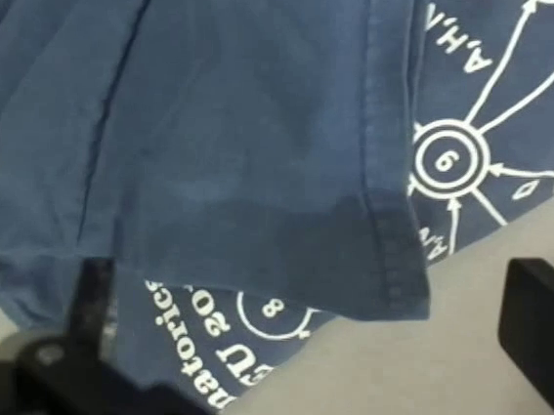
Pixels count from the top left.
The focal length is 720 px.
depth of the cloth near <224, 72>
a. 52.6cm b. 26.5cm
b.
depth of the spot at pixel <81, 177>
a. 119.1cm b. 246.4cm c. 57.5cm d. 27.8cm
d.
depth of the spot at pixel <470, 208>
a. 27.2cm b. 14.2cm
a.
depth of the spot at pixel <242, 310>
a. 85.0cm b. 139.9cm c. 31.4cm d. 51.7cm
c.
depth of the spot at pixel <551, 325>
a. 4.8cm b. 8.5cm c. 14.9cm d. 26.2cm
c.
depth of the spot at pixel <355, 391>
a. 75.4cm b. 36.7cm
b.
